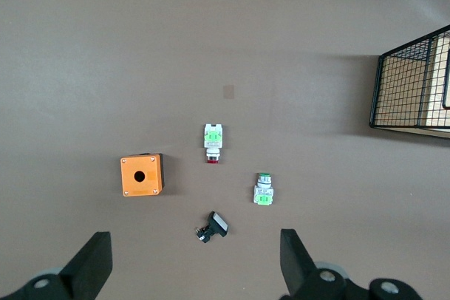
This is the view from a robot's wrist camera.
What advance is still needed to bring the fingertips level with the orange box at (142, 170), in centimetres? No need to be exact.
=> 39 centimetres.
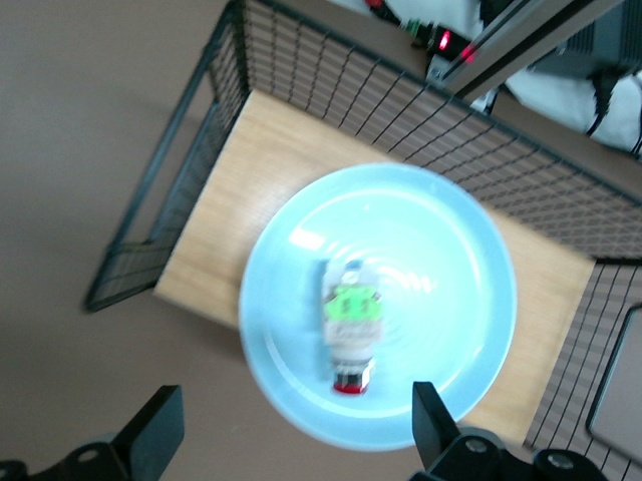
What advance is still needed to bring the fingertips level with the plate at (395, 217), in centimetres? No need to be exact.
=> 11 centimetres.
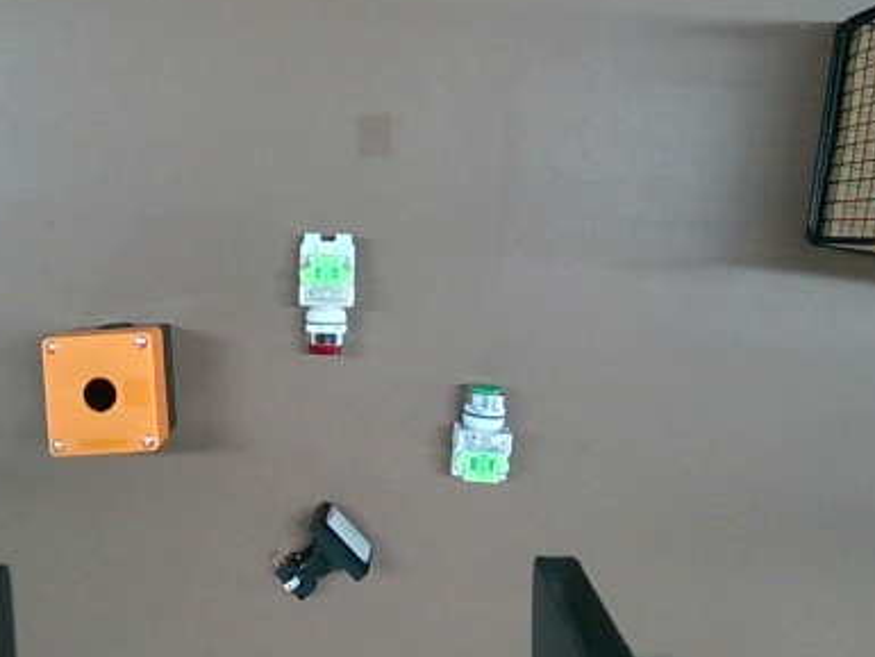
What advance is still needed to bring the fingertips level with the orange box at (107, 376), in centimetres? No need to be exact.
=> 39 centimetres.
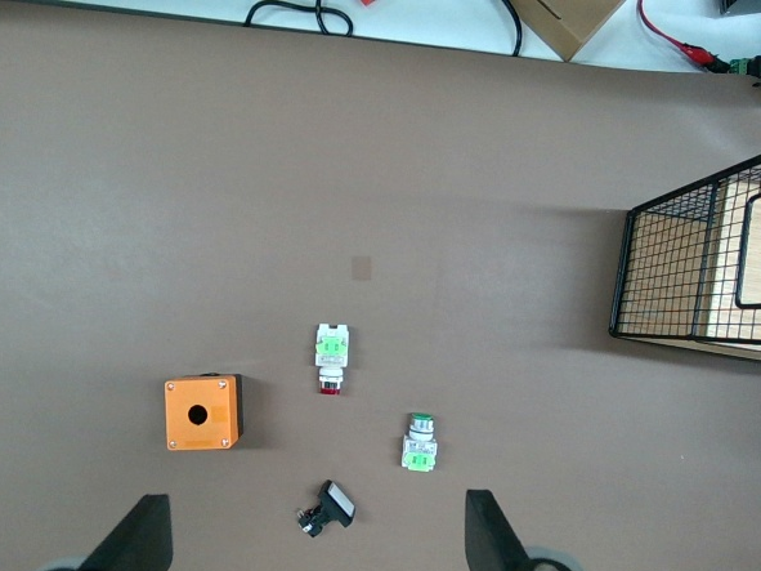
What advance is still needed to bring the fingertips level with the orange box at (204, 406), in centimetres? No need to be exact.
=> 38 centimetres.
